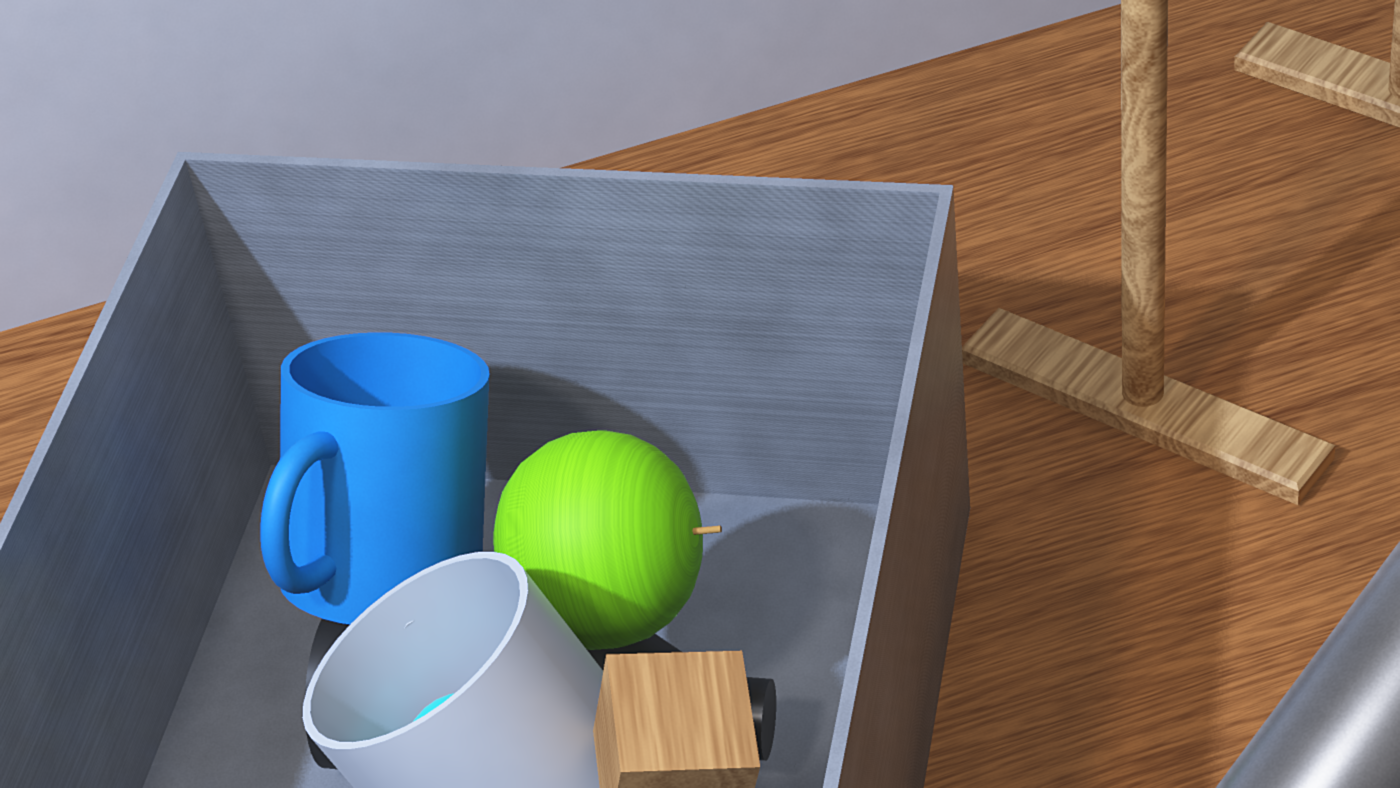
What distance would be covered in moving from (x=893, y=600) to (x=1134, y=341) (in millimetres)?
248

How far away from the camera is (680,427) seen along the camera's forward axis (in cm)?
120.2

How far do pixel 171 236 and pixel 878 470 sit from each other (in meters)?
0.293

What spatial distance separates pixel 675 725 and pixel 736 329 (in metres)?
0.253

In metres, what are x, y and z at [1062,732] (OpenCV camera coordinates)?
(0.136, 0.127, 1.121)

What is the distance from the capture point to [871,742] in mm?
964

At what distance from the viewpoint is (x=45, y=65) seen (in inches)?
49.83

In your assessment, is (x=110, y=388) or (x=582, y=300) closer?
(x=110, y=388)

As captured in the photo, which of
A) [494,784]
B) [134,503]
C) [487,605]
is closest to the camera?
[494,784]

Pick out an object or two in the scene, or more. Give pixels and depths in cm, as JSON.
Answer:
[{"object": "mug", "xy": [431, 659], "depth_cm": 104.3}]

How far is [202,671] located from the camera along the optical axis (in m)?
1.183

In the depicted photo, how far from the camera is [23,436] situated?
1296 millimetres

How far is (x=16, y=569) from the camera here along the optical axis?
101.9 centimetres

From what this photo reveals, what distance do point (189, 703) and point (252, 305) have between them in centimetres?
16.0

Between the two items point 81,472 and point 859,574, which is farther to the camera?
point 859,574

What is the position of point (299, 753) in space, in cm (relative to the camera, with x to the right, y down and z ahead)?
(-15.3, 13.8, 114.7)

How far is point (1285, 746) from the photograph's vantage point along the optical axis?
28.40 inches

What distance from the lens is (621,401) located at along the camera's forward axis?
1.197 m
